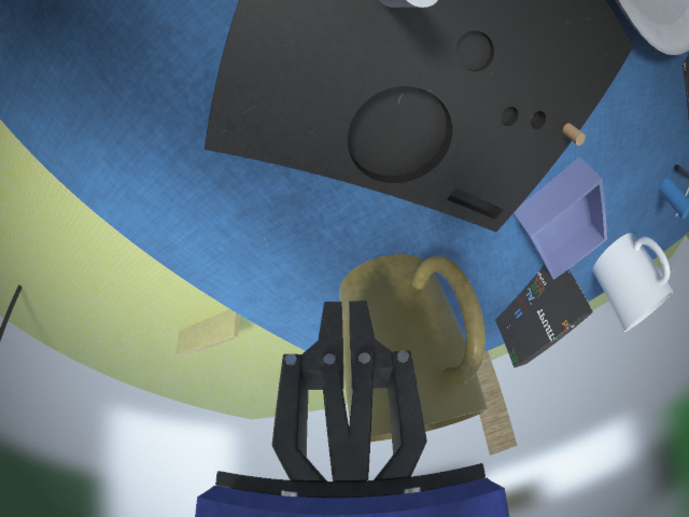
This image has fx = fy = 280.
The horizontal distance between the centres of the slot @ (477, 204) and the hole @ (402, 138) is 0.071 m.
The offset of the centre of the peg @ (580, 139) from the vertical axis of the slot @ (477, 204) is 0.078 m.
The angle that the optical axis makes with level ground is 40°.
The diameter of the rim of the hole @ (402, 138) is 0.052 m.
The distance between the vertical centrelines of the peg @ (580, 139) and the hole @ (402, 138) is 0.108 m.
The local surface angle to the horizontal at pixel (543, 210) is 90°.
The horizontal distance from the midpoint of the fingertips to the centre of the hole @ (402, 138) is 0.073 m.
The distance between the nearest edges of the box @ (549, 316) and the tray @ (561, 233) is 0.008 m.
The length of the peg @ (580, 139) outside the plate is 0.012 m.
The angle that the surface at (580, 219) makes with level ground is 0°.
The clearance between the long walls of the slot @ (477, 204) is 0.010 m.
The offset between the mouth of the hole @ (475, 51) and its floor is 0.003 m.
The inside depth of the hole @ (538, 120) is 0.007 m.
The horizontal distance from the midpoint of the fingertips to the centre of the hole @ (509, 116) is 0.122 m.
